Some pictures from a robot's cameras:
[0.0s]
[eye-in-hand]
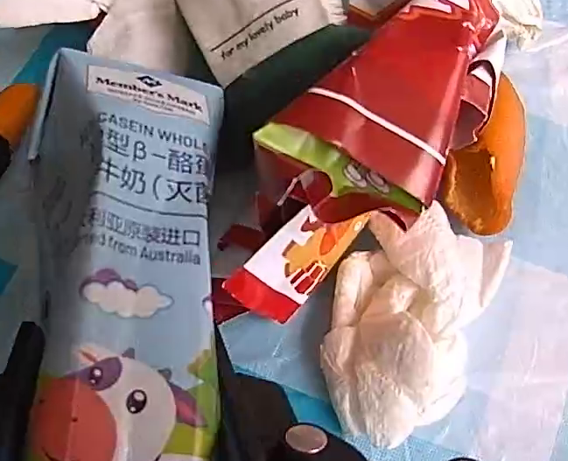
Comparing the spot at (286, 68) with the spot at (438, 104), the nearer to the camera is the spot at (438, 104).
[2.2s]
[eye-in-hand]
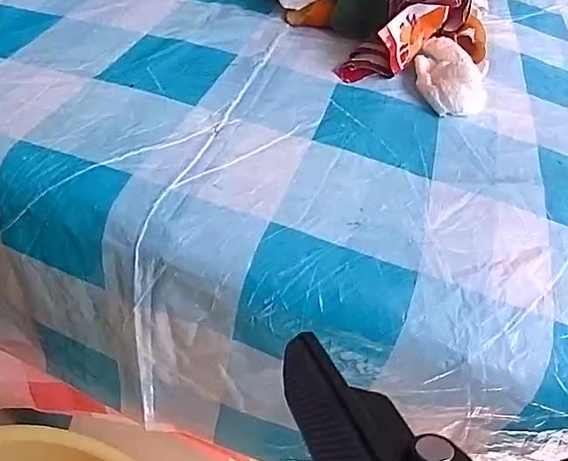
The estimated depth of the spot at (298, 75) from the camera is 10.4 inches.
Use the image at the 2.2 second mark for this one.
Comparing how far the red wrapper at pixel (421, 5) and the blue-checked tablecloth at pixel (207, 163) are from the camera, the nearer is the blue-checked tablecloth.
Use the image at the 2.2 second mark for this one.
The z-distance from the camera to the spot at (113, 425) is 21.2 inches.
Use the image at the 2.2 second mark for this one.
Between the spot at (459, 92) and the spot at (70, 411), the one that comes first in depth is the spot at (459, 92).
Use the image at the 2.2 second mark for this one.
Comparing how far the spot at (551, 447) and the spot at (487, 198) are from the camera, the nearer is the spot at (551, 447).
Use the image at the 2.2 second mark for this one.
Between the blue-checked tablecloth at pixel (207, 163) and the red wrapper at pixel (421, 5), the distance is 5.7 inches.
